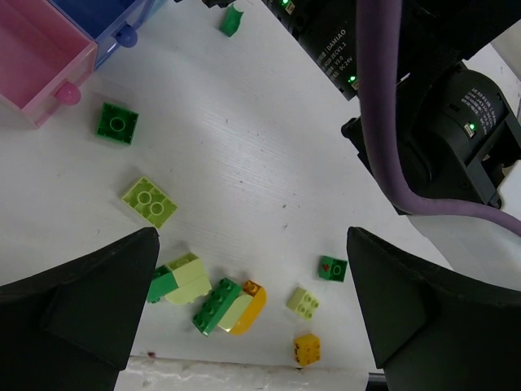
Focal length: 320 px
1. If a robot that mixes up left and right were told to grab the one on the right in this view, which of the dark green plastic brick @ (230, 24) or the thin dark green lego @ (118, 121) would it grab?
the thin dark green lego
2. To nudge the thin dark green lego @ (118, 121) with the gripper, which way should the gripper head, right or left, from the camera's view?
left
